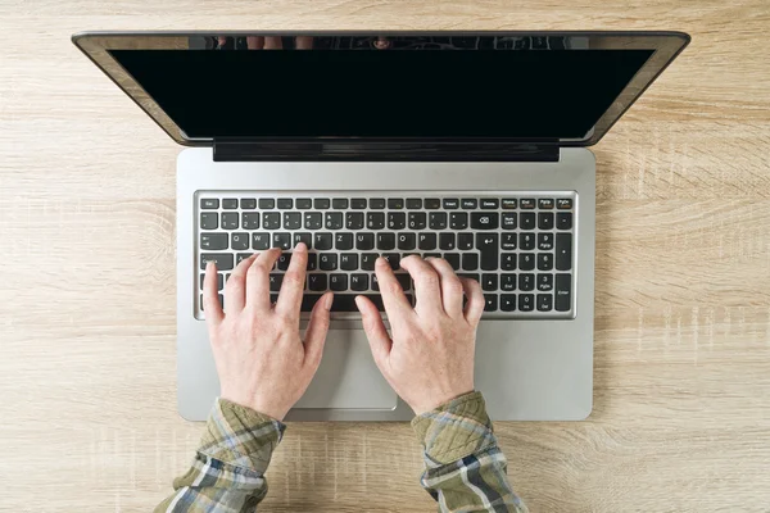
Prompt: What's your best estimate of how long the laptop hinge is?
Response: I make the laptop hinge about 283 millimetres.

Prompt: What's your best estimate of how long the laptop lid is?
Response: I make the laptop lid about 417 millimetres.

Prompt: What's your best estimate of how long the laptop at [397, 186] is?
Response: I make the laptop at [397, 186] about 454 millimetres.

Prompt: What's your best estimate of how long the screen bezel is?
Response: I make the screen bezel about 387 millimetres.

